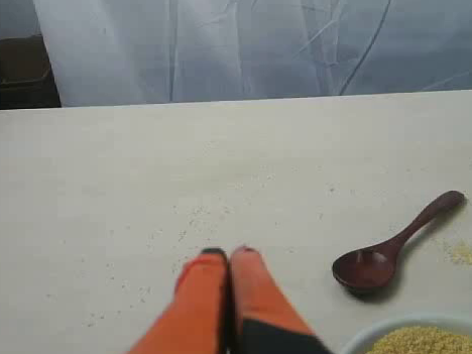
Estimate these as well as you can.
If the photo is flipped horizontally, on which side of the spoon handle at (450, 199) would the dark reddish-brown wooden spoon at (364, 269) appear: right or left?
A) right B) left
A
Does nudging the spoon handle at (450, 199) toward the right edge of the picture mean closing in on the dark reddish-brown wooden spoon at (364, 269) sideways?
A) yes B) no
B
